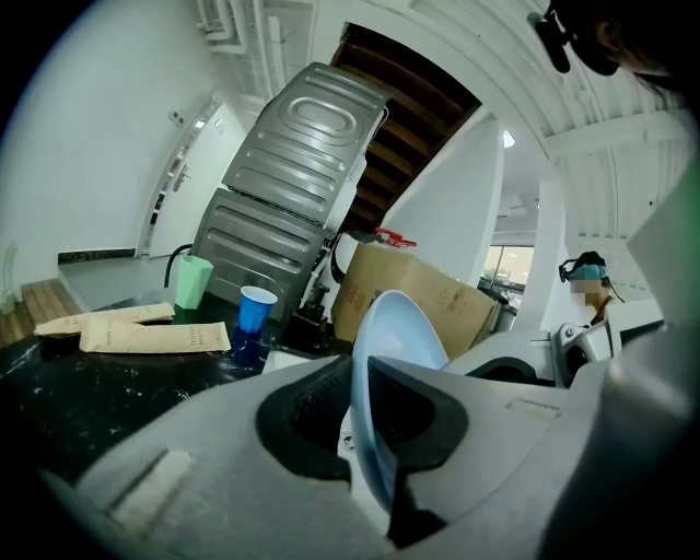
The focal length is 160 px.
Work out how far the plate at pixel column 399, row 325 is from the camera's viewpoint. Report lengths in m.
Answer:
0.169 meters.
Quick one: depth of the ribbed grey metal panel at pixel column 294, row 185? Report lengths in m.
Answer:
0.569 meters.
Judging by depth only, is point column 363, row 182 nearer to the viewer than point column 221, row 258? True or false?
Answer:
False.
